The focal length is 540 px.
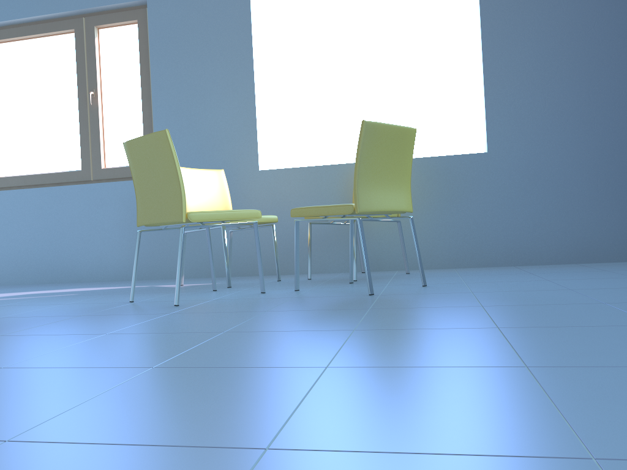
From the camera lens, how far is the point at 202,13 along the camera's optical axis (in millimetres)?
3736

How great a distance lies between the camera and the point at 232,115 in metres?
3.70

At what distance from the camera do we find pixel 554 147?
3.28m

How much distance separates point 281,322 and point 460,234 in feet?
6.85

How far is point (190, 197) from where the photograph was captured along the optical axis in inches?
124

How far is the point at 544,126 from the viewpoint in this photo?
10.8ft

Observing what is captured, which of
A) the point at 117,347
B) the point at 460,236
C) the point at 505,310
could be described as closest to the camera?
the point at 117,347

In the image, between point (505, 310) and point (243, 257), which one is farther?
point (243, 257)

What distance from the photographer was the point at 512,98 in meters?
3.33

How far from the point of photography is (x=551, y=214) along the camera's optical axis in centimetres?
329

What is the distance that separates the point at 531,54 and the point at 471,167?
0.77 meters

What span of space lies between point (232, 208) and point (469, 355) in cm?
282

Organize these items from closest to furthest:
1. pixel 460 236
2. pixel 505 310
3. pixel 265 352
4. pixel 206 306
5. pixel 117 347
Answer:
pixel 265 352
pixel 117 347
pixel 505 310
pixel 206 306
pixel 460 236

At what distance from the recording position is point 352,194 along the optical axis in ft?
11.1

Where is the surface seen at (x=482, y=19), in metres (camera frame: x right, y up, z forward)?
(1.04, 1.34, 3.36)

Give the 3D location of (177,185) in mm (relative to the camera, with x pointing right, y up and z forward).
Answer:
(-546, 198, 2178)

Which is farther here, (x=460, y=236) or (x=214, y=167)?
(x=214, y=167)

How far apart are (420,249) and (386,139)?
136 centimetres

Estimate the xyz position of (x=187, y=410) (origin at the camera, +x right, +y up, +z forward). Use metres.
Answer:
(-0.18, -0.26, 0.79)

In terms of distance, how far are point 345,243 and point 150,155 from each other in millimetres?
1631

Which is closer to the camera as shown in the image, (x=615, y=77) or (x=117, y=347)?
(x=117, y=347)

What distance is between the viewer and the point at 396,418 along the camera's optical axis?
2.34ft

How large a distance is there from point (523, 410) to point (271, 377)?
425mm
